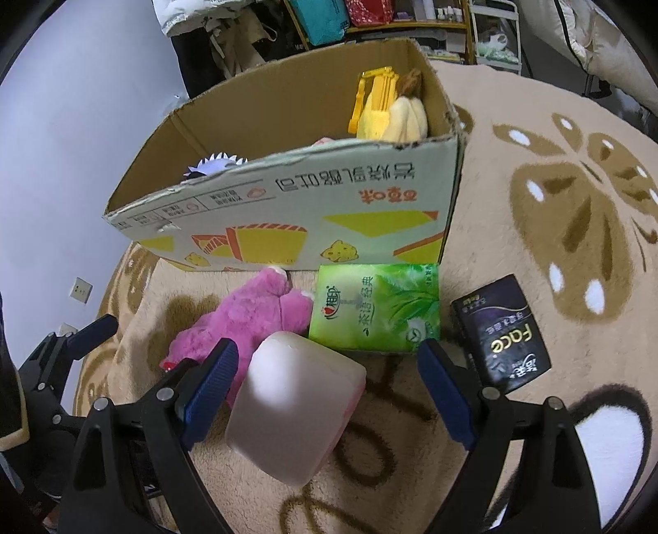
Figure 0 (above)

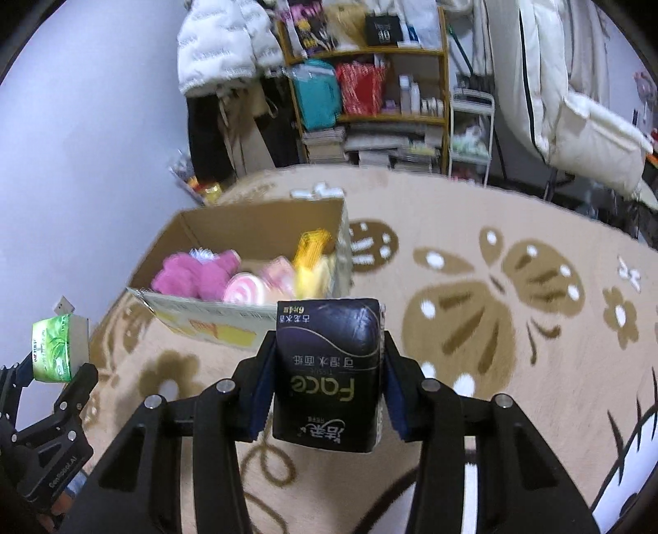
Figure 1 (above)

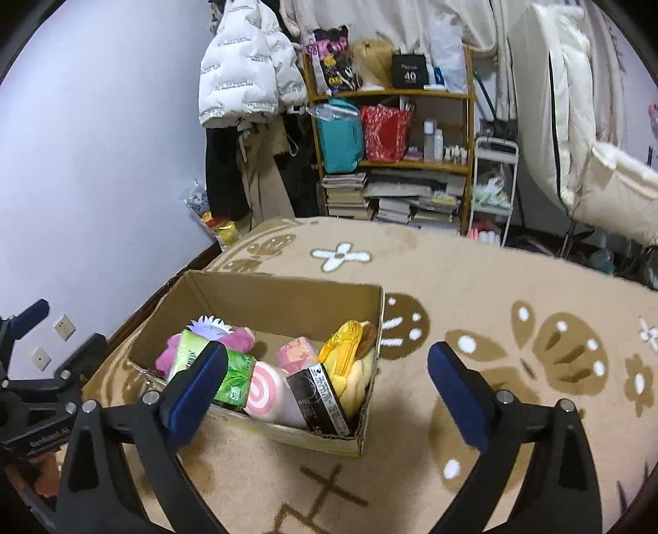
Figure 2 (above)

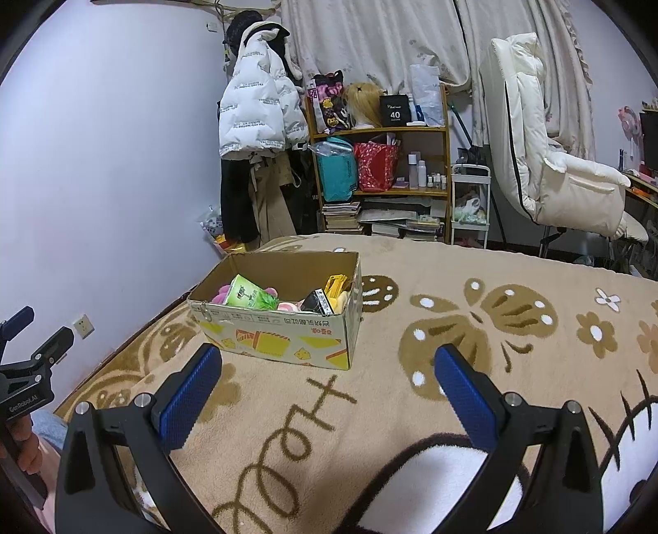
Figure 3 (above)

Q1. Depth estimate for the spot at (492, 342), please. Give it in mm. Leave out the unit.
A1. 323

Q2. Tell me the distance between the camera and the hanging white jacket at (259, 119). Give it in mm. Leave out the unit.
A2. 910

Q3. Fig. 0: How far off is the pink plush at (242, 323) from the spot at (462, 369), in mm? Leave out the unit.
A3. 116

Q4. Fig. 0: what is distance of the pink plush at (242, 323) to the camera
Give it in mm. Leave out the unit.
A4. 140

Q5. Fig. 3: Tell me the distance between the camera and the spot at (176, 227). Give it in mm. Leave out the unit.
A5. 1166

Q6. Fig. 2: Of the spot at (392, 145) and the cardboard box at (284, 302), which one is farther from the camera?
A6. spot at (392, 145)

